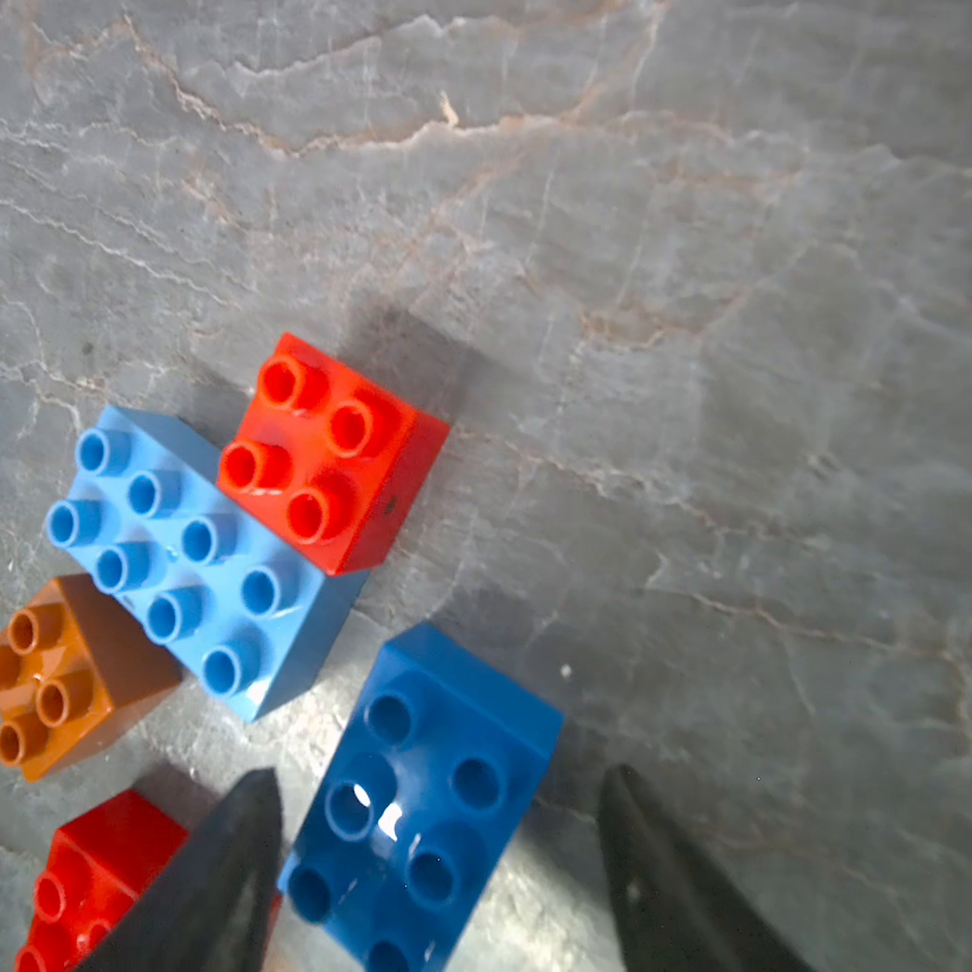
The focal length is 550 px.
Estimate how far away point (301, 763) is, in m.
0.121
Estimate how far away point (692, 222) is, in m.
0.096
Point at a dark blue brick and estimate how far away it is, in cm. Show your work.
Location: (458, 724)
Edges: (329, 766), (505, 848)
Apparent size = √((505 - 329)² + (848 - 766)²) = 194 px
Physical size ≈ 3.1 cm
Distance = focal length · physical size / apparent size = 550 · 3.1 / 194 = 8.8 cm
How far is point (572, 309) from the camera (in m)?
0.103
